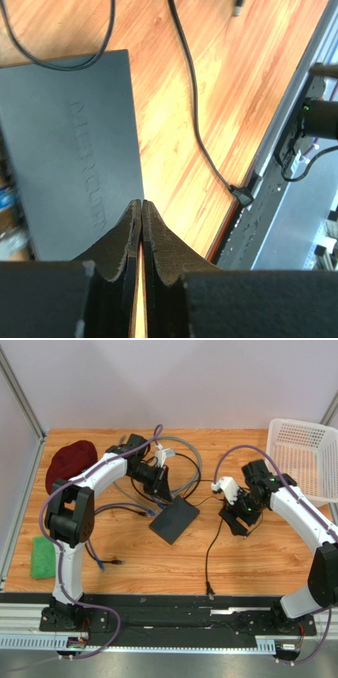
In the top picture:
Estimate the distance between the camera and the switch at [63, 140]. 0.185 metres
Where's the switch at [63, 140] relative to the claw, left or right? left
